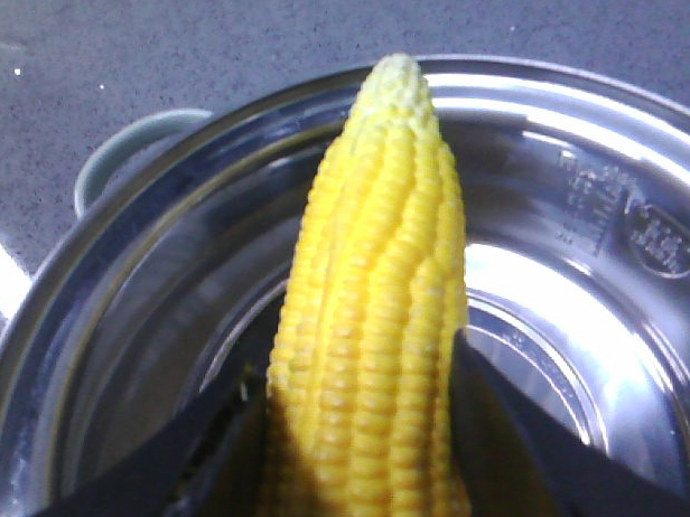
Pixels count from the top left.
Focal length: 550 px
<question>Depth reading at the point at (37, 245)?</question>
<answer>Close to 35.0 cm.</answer>
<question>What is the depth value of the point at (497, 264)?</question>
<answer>It's about 22.9 cm away.</answer>
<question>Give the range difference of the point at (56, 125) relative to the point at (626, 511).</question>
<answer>By about 34.4 cm.</answer>
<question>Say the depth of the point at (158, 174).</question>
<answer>Roughly 18.8 cm.</answer>
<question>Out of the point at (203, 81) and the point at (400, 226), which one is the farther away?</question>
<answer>The point at (203, 81) lies farther out.</answer>
